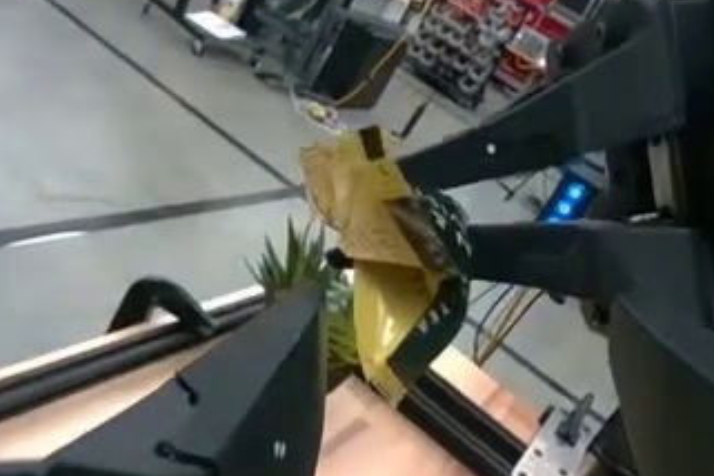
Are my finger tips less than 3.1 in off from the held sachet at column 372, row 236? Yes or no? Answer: Yes.
